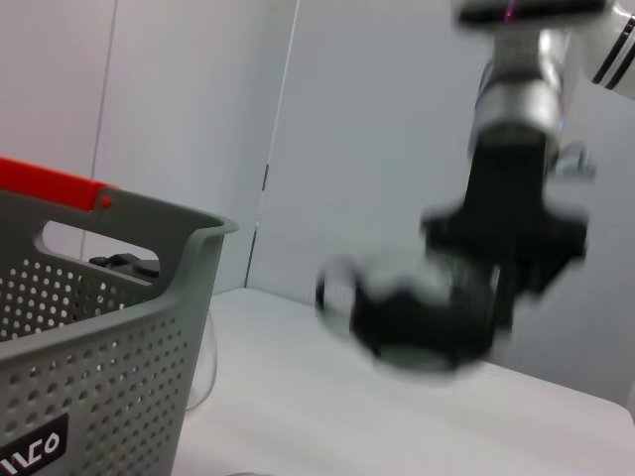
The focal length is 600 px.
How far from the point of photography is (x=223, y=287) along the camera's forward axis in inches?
37.26

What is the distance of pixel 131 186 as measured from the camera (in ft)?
2.246

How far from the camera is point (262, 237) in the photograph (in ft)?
3.255

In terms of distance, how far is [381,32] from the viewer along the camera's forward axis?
35.75 inches

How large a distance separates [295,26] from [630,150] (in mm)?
521

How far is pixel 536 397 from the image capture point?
77.3 cm

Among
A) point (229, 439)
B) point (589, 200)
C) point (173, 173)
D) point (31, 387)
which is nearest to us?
point (31, 387)

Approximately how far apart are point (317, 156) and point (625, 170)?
17.41 inches

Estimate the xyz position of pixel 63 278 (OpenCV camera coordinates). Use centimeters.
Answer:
(-19.1, 2.8, 46.9)

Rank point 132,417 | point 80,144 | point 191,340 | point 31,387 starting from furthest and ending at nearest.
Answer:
point 80,144
point 191,340
point 132,417
point 31,387

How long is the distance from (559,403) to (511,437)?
6.61 inches

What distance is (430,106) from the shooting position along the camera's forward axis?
0.898 m

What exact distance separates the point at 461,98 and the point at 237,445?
605 millimetres

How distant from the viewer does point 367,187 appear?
93.6 centimetres

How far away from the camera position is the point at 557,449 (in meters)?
0.627

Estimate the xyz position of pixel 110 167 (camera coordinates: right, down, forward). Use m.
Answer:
(-0.213, -0.080, 0.646)

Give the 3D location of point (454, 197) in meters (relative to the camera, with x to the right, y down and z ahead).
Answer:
(0.214, -0.066, 0.901)

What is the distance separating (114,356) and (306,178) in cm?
68.6

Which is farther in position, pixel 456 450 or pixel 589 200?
pixel 589 200

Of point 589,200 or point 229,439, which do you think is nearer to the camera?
point 229,439

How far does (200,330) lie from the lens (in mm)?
388

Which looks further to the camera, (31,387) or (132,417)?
(132,417)

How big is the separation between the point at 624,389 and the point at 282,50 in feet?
2.330
